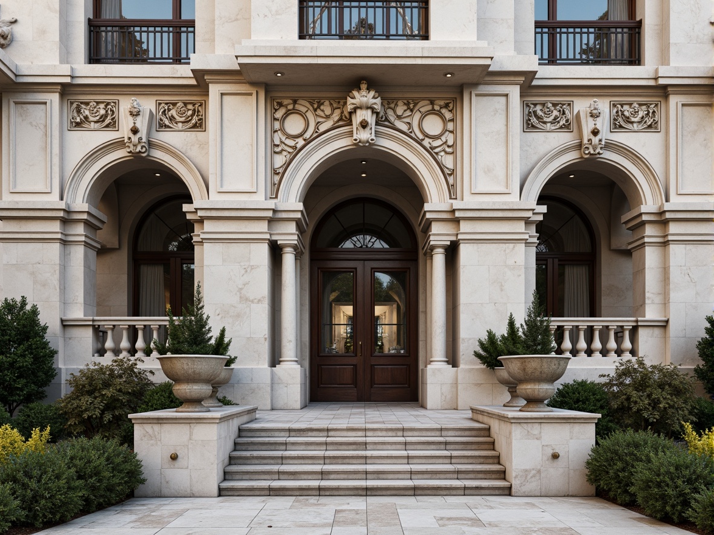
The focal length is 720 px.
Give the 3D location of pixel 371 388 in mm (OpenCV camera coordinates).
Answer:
(340, 2829, 16750)

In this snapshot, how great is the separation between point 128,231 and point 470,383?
8904 mm

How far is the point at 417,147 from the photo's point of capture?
14.2 meters

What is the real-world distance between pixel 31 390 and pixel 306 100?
24.1ft

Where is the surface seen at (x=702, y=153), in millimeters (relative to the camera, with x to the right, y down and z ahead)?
(6804, -2250, 14175)

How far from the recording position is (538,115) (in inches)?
570

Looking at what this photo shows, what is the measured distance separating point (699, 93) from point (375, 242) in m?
7.59

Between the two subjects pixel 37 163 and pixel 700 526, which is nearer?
pixel 700 526

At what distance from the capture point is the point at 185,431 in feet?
31.6

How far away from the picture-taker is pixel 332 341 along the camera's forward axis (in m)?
16.9

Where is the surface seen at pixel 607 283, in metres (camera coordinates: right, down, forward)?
(5.94, 0.37, 17.08)

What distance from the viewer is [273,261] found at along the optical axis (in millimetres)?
14820

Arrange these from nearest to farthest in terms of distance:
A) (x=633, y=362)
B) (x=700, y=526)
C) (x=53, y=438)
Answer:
(x=700, y=526) < (x=53, y=438) < (x=633, y=362)

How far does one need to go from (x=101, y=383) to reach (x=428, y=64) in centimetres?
791

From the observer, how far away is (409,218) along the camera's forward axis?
16.9 metres

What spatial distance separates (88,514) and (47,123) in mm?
8491

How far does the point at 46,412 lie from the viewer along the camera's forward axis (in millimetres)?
11521

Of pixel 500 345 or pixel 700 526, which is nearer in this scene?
pixel 700 526

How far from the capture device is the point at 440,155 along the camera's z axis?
14.2 metres

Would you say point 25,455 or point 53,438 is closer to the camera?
point 25,455

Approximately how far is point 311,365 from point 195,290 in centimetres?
526

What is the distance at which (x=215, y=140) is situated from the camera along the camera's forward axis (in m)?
13.8

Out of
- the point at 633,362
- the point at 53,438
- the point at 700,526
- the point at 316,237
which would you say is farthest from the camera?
the point at 316,237
